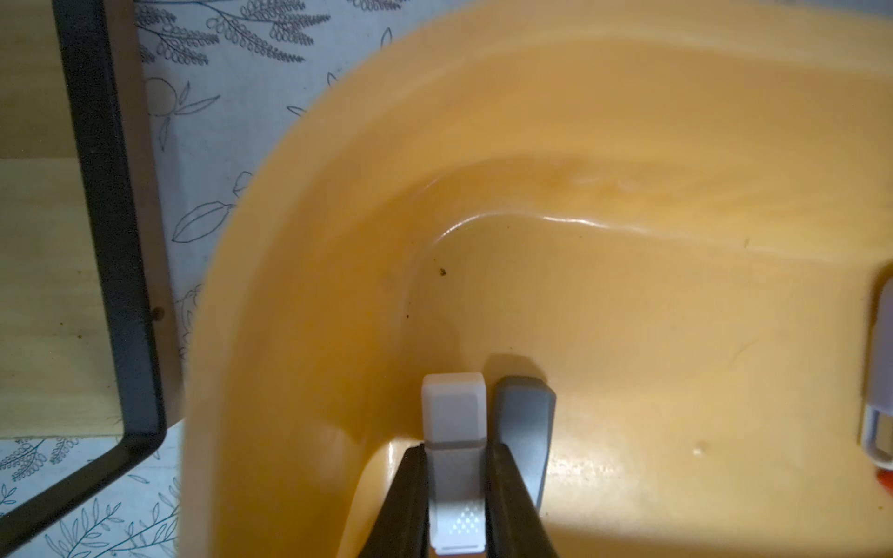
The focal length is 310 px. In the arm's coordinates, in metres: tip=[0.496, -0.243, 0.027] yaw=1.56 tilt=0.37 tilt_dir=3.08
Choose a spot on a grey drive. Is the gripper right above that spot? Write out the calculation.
Grey drive: at (525, 420)
Going straight down, the gripper lands at: (449, 456)
Offset right in the picture ≈ 0.023 m
Offset up in the picture ≈ 0.010 m
Picture right, in the arm's axes = (cos(yaw), sin(yaw)) = (cos(1.56), sin(1.56)) = (0.011, 1.000)
Picture up, in the arm's axes = (-sin(yaw), cos(yaw)) = (-1.000, 0.011)
Move = offset right × picture right + offset up × picture up = 0.023 × (0.011, 1.000) + 0.010 × (-1.000, 0.011) = (-0.010, 0.023) m
Goal = tip + move = (0.496, -0.243) + (-0.010, 0.023) = (0.486, -0.220) m
Length of the move = √((-0.010)² + 0.023²) = 0.025 m
Lined up (within 0.02 m)? 0.025 ≥ 0.02, so no
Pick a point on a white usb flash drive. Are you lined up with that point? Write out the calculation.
White usb flash drive: at (453, 415)
Going straight down, the gripper lands at: (449, 456)
Offset right in the picture ≈ 0.001 m
Offset up in the picture ≈ 0.019 m
Picture right, in the arm's axes = (cos(yaw), sin(yaw)) = (cos(1.56), sin(1.56)) = (0.011, 1.000)
Picture up, in the arm's axes = (-sin(yaw), cos(yaw)) = (-1.000, 0.011)
Move = offset right × picture right + offset up × picture up = 0.001 × (0.011, 1.000) + 0.019 × (-1.000, 0.011) = (-0.019, 0.001) m
Goal = tip + move = (0.496, -0.243) + (-0.019, 0.001) = (0.477, -0.242) m
Length of the move = √((-0.019)² + 0.001²) = 0.019 m
Lined up (within 0.02 m)? 0.019 < 0.02, so yes
